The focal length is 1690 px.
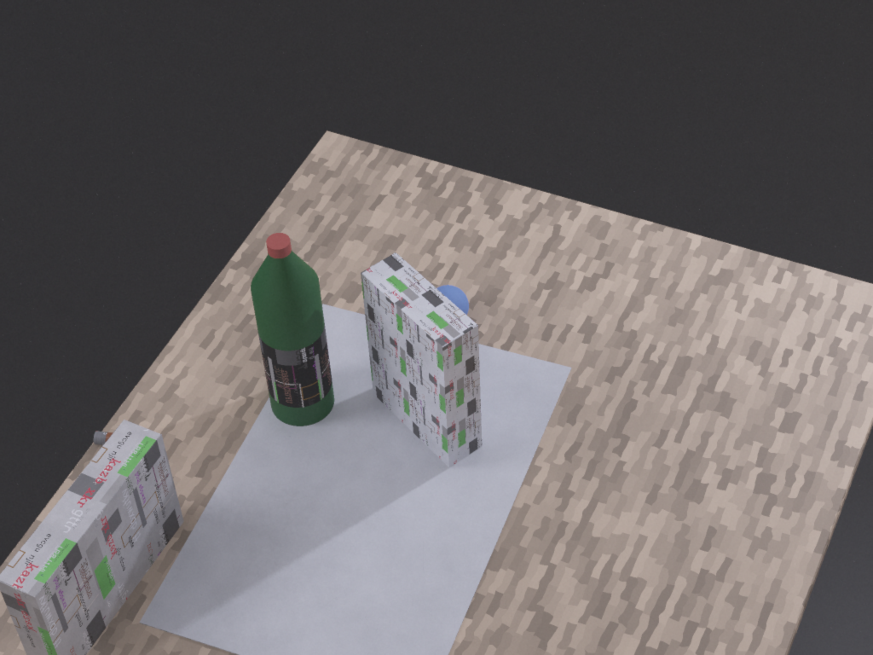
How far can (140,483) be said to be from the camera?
205.7 centimetres

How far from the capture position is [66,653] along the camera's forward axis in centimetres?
202.3

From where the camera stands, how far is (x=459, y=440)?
7.276 ft

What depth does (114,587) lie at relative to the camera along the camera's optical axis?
2083 millimetres

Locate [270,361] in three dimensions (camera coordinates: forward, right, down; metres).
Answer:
(2.216, -0.218, 0.044)

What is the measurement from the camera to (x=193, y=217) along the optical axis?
372.0 centimetres

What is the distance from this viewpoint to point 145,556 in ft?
6.995

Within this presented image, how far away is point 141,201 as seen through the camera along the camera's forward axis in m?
3.760

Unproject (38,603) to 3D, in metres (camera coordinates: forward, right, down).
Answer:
(1.926, -0.454, 0.315)

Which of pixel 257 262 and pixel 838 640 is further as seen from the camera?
pixel 838 640

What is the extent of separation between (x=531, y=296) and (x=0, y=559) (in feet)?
4.104

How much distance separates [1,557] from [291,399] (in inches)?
43.62

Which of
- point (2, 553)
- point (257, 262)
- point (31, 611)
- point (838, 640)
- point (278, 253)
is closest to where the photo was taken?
point (31, 611)

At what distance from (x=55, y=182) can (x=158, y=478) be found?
73.43 inches

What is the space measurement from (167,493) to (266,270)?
1.010 feet

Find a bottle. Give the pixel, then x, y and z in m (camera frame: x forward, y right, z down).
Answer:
[292, 335], at (2.165, -0.184, 0.010)

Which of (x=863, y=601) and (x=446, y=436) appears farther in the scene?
(x=863, y=601)

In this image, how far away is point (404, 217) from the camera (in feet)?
8.439
